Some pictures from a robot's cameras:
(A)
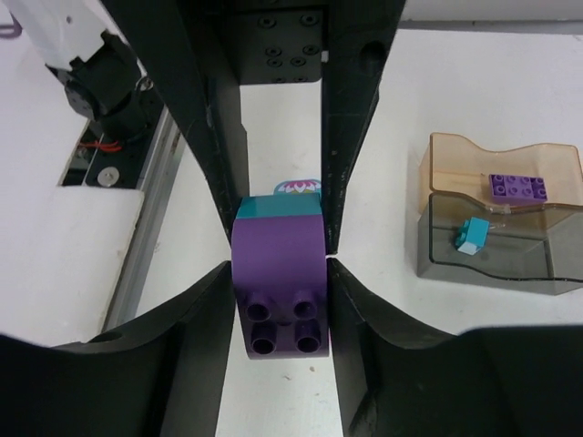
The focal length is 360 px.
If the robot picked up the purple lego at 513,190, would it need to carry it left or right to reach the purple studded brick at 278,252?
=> left
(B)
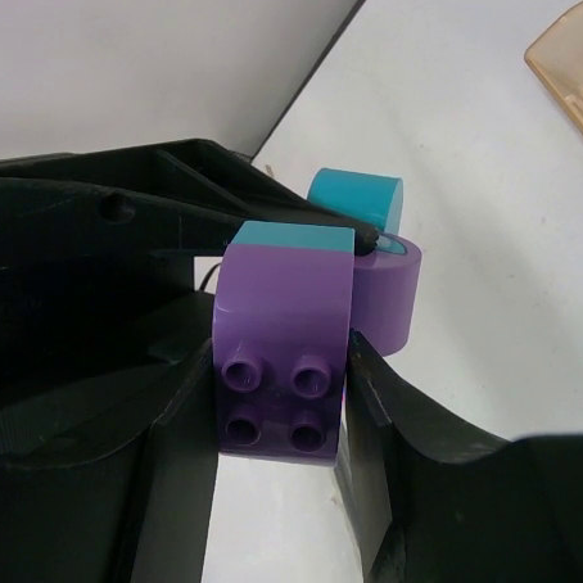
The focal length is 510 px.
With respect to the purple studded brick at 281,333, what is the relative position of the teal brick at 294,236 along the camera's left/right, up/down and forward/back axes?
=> 0.003 m to the right, 0.023 m up, 0.014 m forward
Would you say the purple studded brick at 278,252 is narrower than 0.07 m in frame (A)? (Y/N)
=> Y
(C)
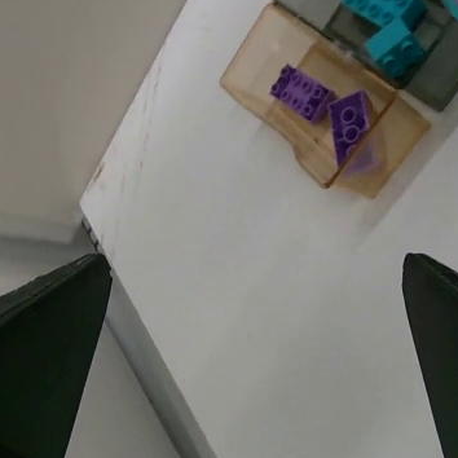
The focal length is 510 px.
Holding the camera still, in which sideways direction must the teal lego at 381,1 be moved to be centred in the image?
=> left
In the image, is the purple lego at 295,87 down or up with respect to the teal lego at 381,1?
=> down
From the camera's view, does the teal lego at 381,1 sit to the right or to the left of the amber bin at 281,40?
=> right
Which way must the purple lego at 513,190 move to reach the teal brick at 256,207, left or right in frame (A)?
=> left
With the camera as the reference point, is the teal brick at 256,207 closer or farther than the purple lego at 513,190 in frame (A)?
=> closer
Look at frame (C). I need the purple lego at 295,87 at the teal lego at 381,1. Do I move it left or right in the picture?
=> right
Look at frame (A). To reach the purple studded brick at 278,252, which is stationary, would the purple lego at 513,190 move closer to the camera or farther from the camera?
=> closer
